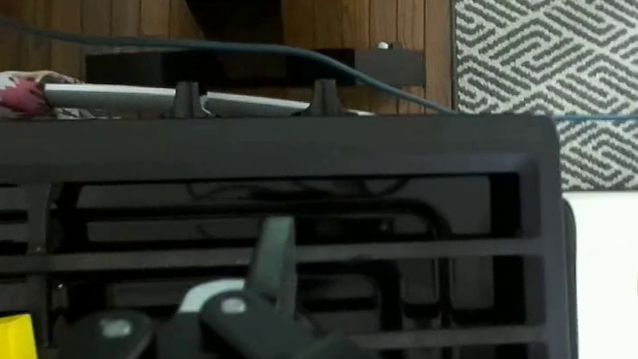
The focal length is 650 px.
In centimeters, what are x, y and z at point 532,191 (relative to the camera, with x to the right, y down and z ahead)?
(12.7, 0.7, 38.1)

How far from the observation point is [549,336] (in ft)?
1.232

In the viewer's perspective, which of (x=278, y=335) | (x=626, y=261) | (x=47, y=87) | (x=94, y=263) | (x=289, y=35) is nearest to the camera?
(x=278, y=335)

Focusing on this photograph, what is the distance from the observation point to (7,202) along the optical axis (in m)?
0.371

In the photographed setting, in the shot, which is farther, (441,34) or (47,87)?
(441,34)

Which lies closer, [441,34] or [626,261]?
[626,261]

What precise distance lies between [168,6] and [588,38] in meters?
0.905

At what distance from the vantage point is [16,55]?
132.6 centimetres

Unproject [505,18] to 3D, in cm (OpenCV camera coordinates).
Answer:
(40.5, -35.0, 138.5)

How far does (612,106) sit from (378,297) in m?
1.184

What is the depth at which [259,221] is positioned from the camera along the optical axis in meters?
0.400

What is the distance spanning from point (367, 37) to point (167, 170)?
1055 mm

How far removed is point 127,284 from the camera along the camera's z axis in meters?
0.391

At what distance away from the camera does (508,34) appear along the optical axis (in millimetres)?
1385

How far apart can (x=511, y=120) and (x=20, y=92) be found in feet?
1.230

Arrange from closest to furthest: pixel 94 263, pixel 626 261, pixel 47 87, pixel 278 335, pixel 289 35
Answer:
pixel 278 335
pixel 94 263
pixel 626 261
pixel 47 87
pixel 289 35

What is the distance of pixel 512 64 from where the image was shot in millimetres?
1385

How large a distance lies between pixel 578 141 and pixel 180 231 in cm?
120.1

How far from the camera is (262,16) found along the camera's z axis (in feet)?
2.429

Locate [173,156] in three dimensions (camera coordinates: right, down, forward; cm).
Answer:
(-8.1, -1.3, 36.9)

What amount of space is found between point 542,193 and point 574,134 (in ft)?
3.636

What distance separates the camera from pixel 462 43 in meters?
1.378

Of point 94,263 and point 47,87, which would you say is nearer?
point 94,263
